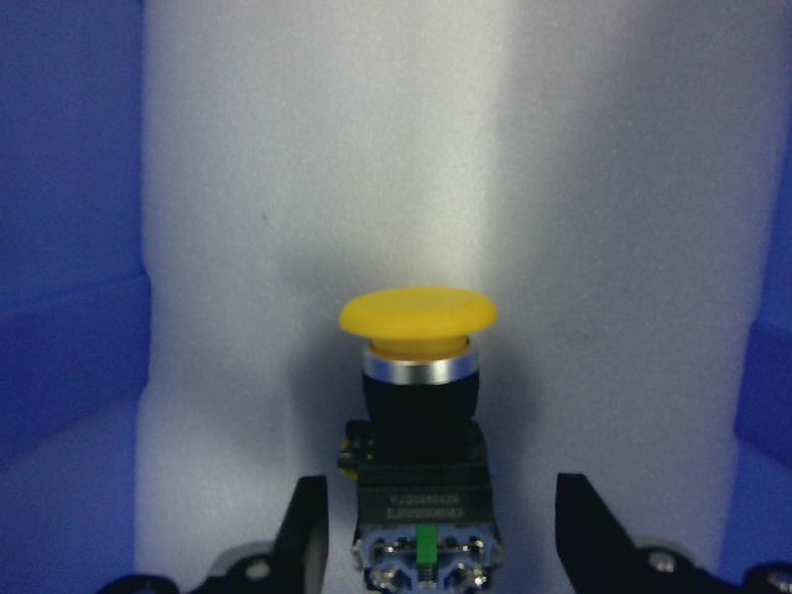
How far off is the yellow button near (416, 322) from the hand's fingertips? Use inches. 2.3
